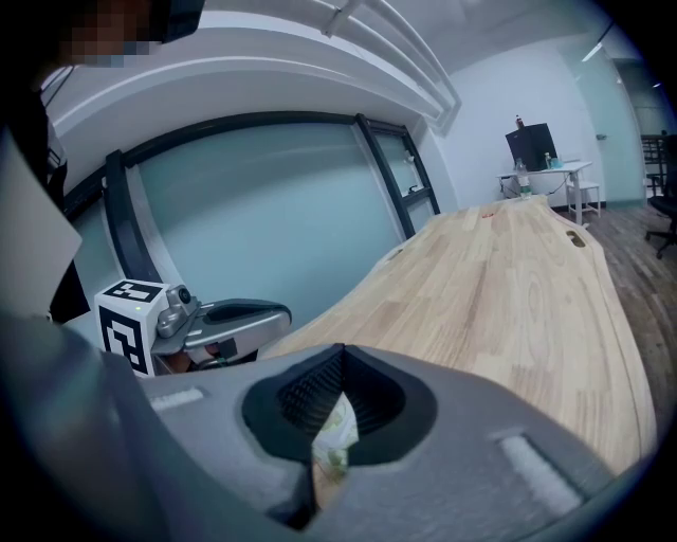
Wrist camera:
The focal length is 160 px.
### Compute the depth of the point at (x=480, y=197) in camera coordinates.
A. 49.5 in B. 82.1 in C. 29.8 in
B. 82.1 in

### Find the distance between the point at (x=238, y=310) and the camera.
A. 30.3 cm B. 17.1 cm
B. 17.1 cm

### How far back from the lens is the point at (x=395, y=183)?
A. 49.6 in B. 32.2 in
A. 49.6 in

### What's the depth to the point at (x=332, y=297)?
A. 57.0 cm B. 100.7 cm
B. 100.7 cm

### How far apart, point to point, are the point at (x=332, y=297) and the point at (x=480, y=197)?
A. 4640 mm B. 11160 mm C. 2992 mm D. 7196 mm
C. 2992 mm

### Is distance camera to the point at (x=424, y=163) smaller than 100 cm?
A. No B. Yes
A. No

